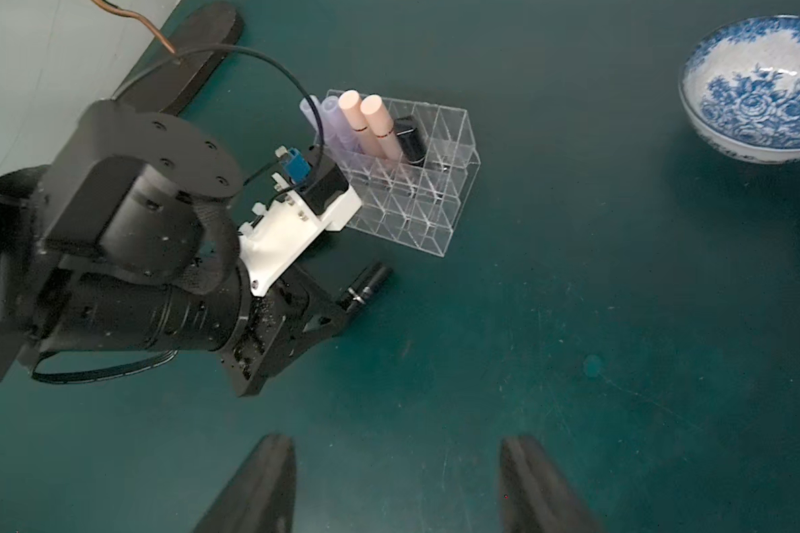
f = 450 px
Q1. lateral delta fingertips to the round ceramic bowl @ (783, 83)
A1. 301mm right.

Q2. Is the organizer @ (415, 215) positioned to the left or right of the gripper in this frame?
A2. Right.

Q3. Would the round ceramic bowl @ (783, 83) remain out ahead of the end effector after it moves 200mm forward? Return a boolean.
A3. True

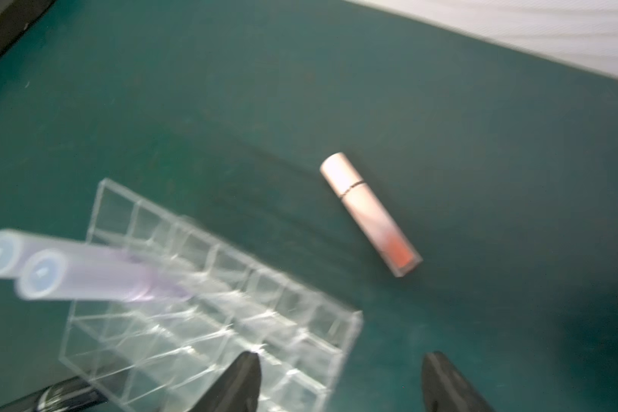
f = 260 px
Q4. lateral delta fingertips to the organizer @ (197, 338)
A4. 96mm left.

Q5. Would the organizer @ (197, 338) remain out ahead of the end effector after it moves 30mm forward? Return a boolean.
A5. True

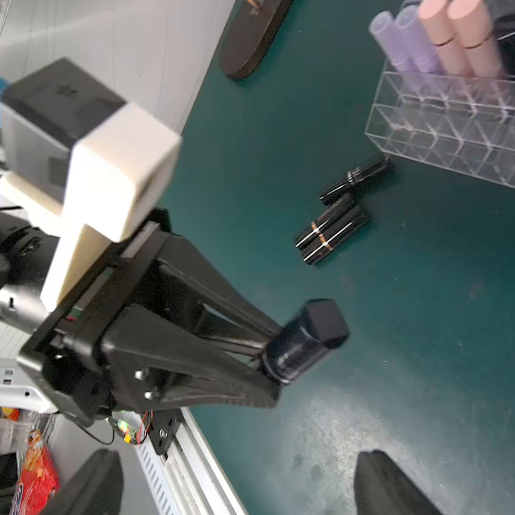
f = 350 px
Q6. lateral delta fingertips to the organizer @ (433, 131)
A6. 186mm right.

Q7. Would the organizer @ (433, 131) remain out ahead of the end effector after it moves 100mm forward? Return a boolean.
A7. True

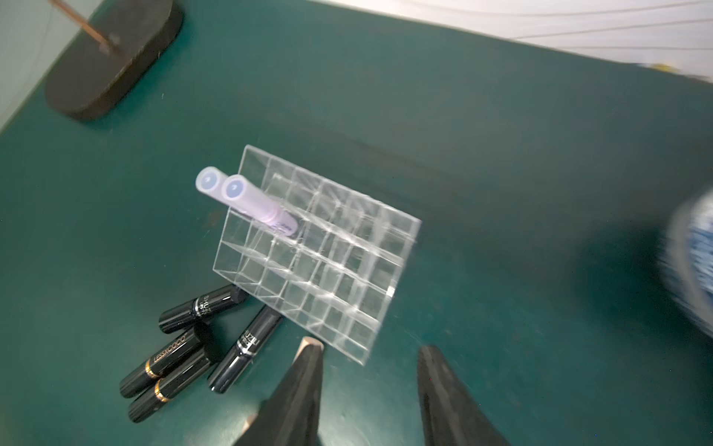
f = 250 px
Q8. lateral delta fingertips to the black lipstick @ (253, 338)
A8. 95mm left.

Q9. Would the black lipstick @ (253, 338) remain out ahead of the end effector after it moves 200mm forward? Return a boolean.
A9. False

